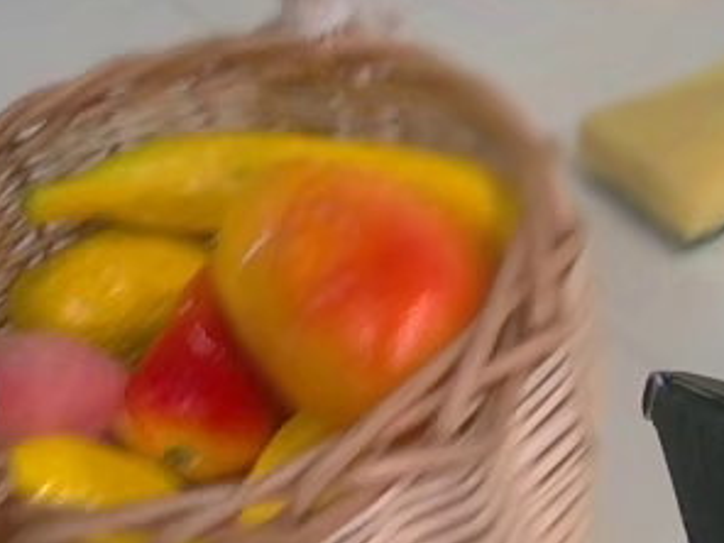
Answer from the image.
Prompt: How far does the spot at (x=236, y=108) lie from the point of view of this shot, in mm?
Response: 321

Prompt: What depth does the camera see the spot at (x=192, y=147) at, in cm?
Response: 30.3

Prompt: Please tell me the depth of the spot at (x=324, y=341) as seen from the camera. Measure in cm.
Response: 21.3

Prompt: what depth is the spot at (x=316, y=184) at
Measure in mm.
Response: 239

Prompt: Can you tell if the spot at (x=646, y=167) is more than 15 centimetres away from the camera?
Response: yes

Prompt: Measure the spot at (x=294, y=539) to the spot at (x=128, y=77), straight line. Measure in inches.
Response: 7.4

